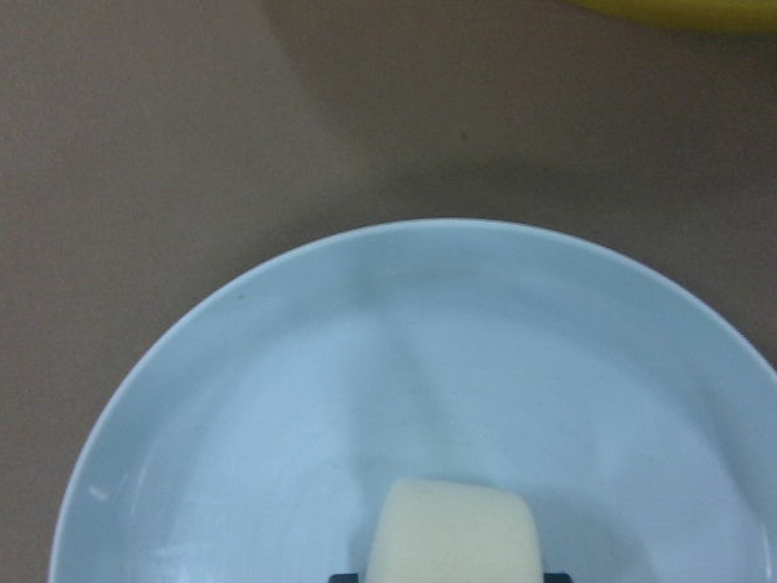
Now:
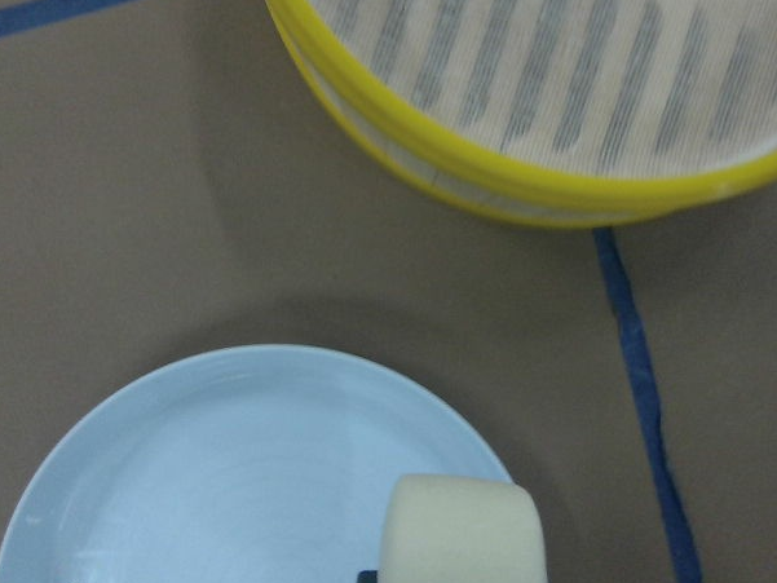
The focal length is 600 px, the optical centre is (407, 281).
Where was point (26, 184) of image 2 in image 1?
[33, 59]
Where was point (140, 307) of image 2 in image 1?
[202, 208]
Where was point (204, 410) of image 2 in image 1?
[307, 337]
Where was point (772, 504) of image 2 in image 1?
out of view
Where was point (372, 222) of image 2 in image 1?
[509, 50]
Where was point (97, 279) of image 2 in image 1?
[141, 178]
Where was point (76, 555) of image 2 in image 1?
[158, 552]
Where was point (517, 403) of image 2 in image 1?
[745, 285]
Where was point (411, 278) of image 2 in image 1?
[573, 123]
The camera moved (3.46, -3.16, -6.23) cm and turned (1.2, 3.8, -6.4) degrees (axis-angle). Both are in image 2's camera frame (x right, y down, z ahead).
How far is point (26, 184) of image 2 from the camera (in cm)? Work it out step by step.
Match in image 1: (33, 59)
Lens distortion: small
Corrected for the turn = (33, 59) rotated by (-1.2, -3.8, 6.4) degrees = (7, 20)
Disparity in y = 20 - 184 = -164 px
Pixels from centre = 20 - 281 = -261 px
Depth = (focal length · move down - pixels from centre · move ahead) / disparity = (600 · (-3.16) - (-261) · (-6.23)) / (-164) = (-1896 - 1626.03) / (-164) = -3522.03 / (-164) = 21.5 cm
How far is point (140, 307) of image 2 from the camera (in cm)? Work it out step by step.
Match in image 1: (202, 208)
Lens distortion: small
Corrected for the turn = (202, 208) rotated by (-1.2, -3.8, 6.4) degrees = (166, 194)
Disparity in y = 194 - 307 = -113 px
Pixels from centre = 194 - 281 = -87 px
Depth = (focal length · move down - pixels from centre · move ahead) / disparity = (600 · (-3.16) - (-87) · (-6.23)) / (-113) = (-1896 - 542.01) / (-113) = -2438.01 / (-113) = 21.6 cm
